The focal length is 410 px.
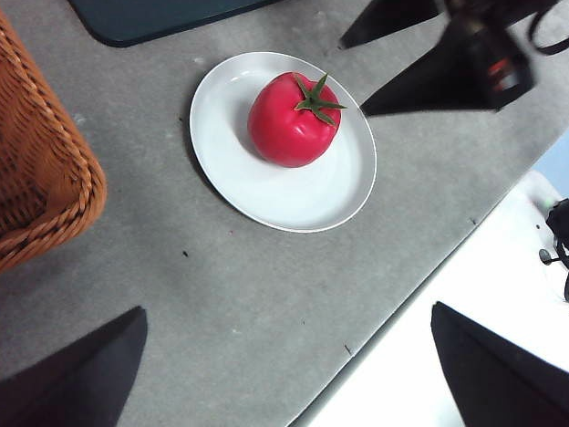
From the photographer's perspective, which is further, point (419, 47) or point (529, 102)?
point (529, 102)

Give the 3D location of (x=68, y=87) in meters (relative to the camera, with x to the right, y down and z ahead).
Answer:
(-0.175, -0.103, 0.342)

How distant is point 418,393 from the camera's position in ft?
1.201

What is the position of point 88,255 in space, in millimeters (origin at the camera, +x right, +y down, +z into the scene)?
(-142, 31, 304)

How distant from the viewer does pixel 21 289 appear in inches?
11.07

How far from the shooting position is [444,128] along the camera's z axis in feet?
1.648

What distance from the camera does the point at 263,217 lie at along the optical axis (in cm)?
36.3

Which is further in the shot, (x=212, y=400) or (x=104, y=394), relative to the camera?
(x=212, y=400)

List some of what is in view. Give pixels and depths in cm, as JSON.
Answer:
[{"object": "plate", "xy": [284, 202], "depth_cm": 37.9}, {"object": "tomato", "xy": [294, 120], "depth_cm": 34.1}]

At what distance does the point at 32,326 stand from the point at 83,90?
0.189m

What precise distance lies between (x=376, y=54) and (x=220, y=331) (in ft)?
1.220

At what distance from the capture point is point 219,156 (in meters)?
0.368

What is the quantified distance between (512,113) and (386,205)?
280mm

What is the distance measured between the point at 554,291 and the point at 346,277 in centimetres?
27.5

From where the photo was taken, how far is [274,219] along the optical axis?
0.367 meters

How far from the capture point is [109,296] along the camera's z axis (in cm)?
30.0

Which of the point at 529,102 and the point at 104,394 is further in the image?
the point at 529,102

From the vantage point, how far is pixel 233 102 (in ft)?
1.292
